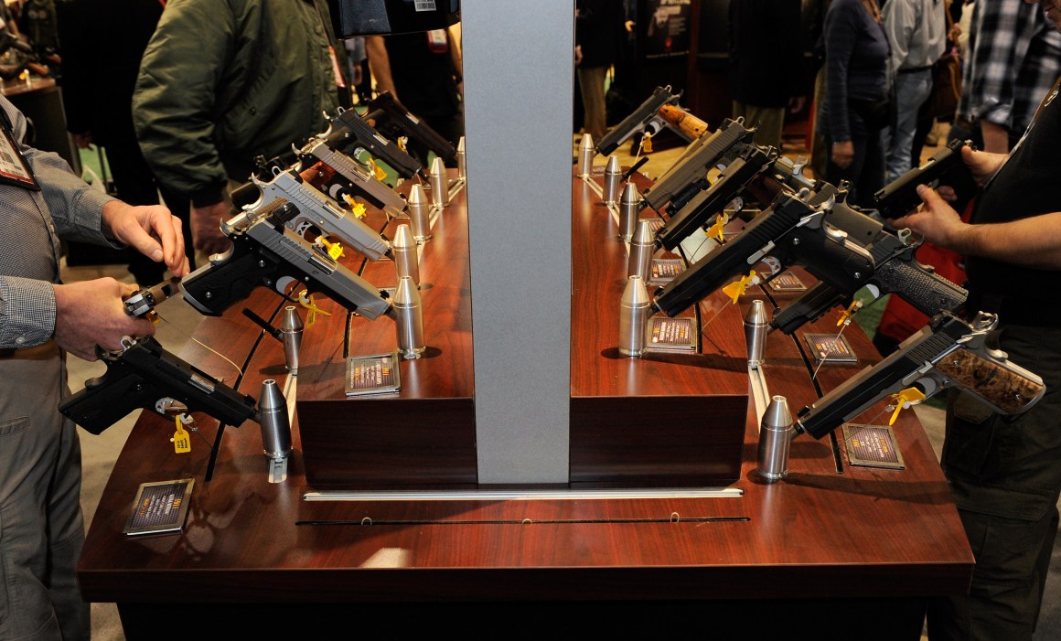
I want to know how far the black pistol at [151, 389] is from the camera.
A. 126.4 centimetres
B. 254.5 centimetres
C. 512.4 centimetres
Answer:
A.
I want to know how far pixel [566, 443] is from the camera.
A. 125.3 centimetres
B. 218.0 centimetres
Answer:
A.
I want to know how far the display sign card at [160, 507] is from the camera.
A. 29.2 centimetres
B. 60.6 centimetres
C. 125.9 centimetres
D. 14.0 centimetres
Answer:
C.
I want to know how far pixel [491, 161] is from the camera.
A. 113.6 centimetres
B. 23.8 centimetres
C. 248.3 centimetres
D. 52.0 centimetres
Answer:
A.
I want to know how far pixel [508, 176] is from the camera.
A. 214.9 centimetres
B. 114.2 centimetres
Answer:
B.
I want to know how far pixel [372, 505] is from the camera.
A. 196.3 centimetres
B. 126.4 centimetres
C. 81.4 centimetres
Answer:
B.
